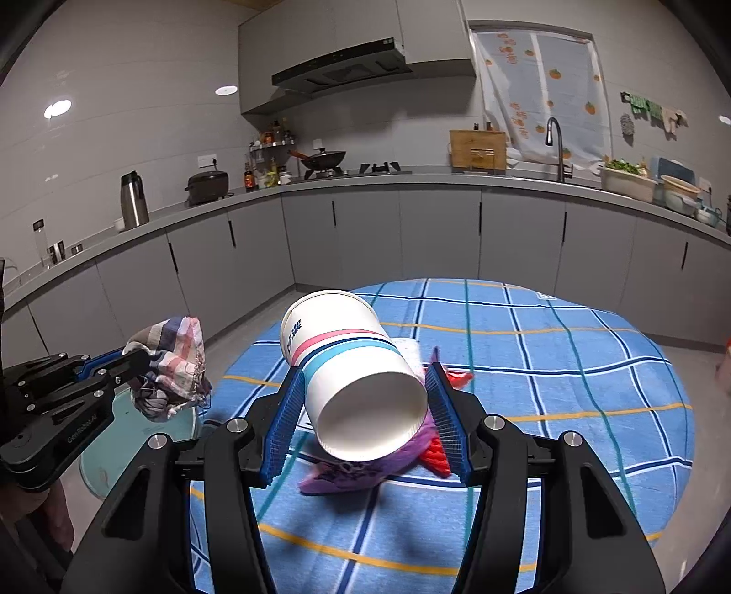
sensor-to-pixel (282, 284) distance	190 centimetres
distance between pixel (217, 222) and pixel (464, 327)	140 centimetres
distance from camera to pixel (217, 222)	134 centimetres
